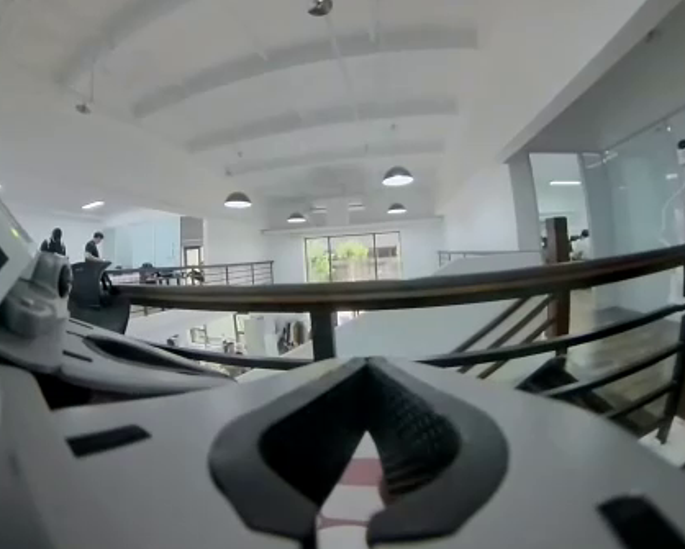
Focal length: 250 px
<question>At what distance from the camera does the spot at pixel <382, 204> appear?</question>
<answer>5908 mm</answer>
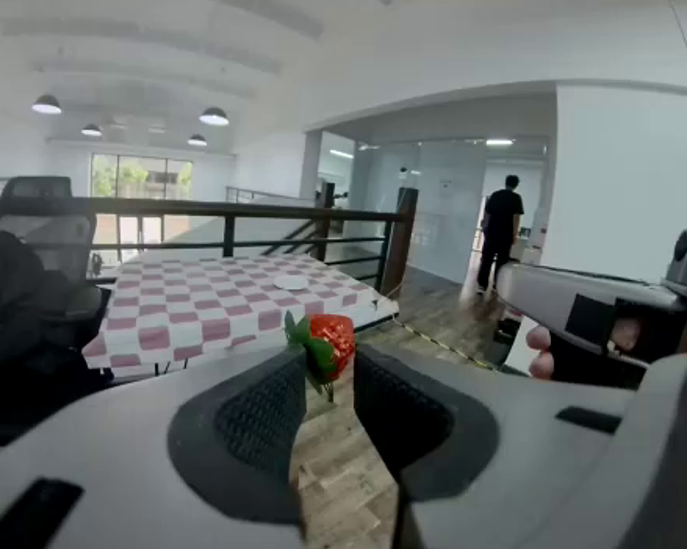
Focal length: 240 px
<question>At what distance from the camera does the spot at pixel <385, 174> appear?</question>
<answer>4588 mm</answer>
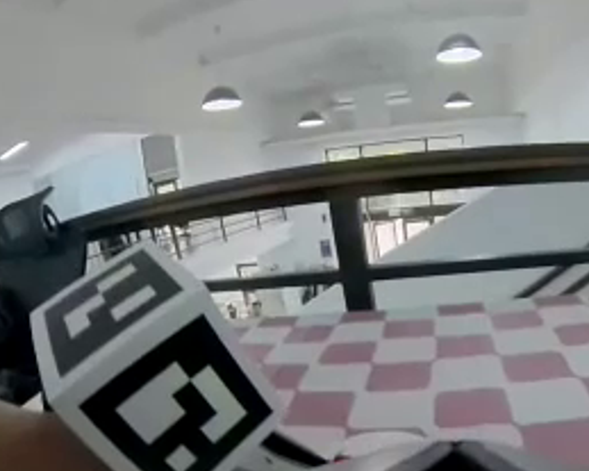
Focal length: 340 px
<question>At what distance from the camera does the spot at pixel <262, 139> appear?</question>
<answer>7004 mm</answer>
